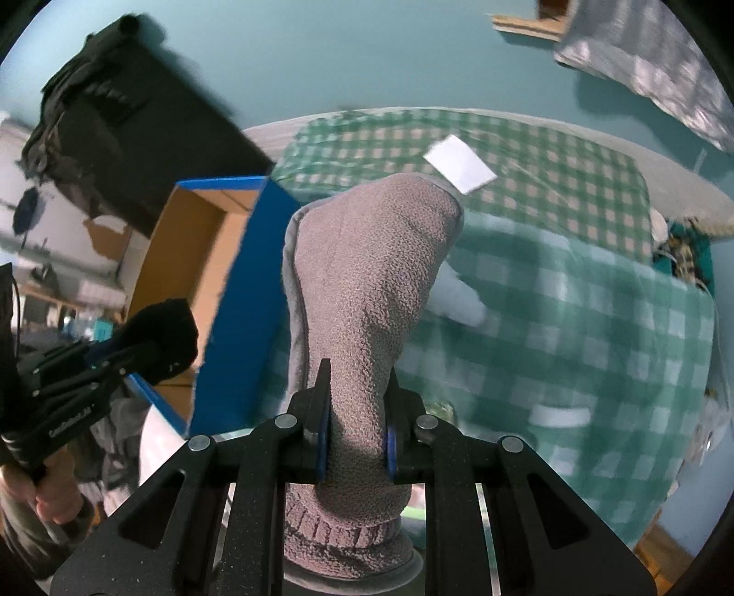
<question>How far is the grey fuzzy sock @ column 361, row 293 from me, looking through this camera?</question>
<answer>11.1 centimetres</answer>
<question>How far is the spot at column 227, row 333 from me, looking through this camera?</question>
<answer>27.7 centimetres</answer>
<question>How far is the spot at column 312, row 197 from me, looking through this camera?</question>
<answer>39.4 centimetres</answer>
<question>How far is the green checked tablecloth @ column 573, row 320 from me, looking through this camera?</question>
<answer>23.7 centimetres</answer>
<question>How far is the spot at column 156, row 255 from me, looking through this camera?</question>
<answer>37.3 centimetres</answer>
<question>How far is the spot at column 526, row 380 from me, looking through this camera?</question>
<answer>24.4 centimetres</answer>
